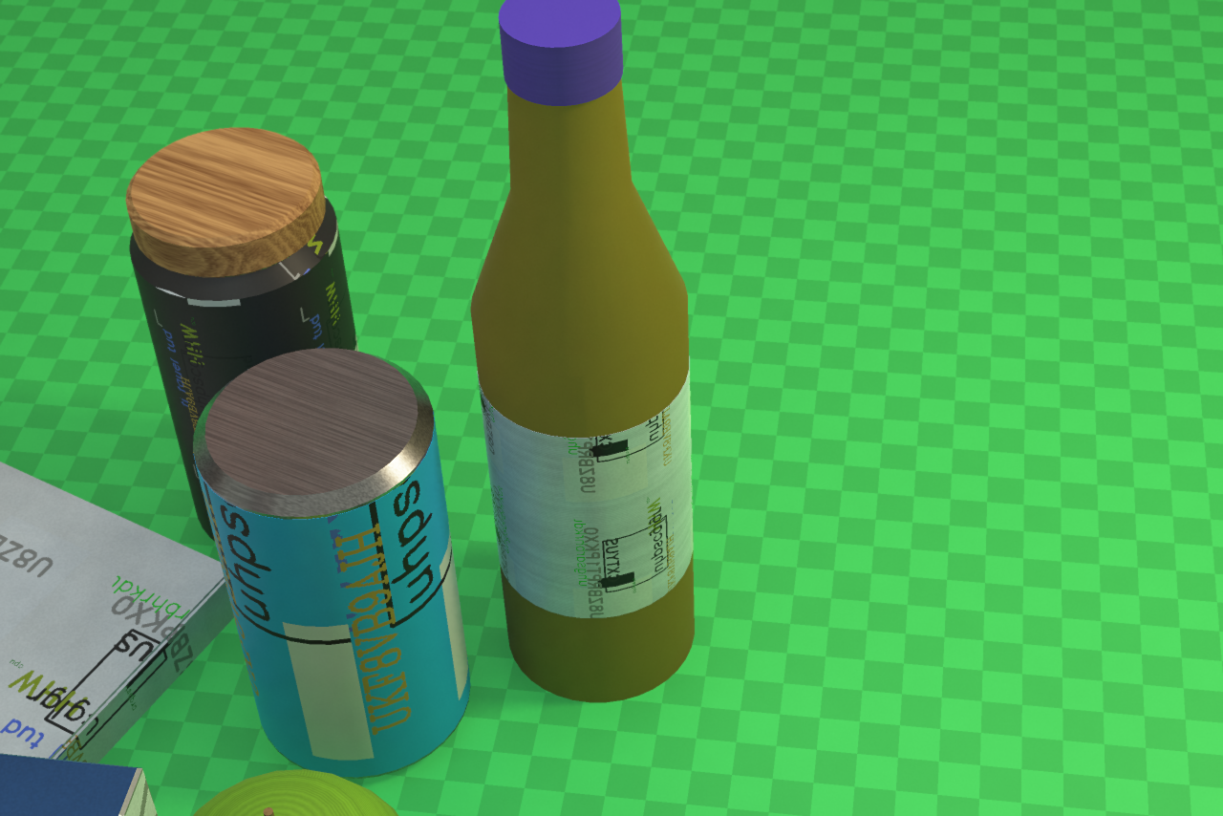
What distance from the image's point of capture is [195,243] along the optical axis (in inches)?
23.61

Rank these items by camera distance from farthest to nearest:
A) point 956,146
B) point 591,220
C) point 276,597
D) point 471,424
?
1. point 956,146
2. point 471,424
3. point 276,597
4. point 591,220

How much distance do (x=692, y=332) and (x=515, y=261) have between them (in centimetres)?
23.2

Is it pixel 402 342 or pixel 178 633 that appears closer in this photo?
pixel 178 633

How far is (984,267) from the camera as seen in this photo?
790mm

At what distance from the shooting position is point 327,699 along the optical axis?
1.962ft

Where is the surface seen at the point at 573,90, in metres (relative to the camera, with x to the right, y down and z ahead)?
(-0.009, -0.077, 0.507)

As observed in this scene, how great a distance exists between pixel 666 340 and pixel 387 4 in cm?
43.2

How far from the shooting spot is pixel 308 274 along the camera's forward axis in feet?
2.029

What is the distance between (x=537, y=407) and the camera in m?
0.562

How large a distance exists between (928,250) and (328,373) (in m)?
0.301

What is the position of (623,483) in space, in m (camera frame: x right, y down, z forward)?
(0.003, 0.021, 0.582)

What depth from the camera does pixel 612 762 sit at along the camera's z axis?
2.065 ft

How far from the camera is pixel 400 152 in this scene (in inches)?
33.82

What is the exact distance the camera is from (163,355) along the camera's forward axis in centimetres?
64.0

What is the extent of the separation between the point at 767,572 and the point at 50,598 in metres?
0.231

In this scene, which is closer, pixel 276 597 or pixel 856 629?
pixel 276 597

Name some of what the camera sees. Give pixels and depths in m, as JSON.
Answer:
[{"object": "can", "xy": [337, 558], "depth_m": 0.558}]
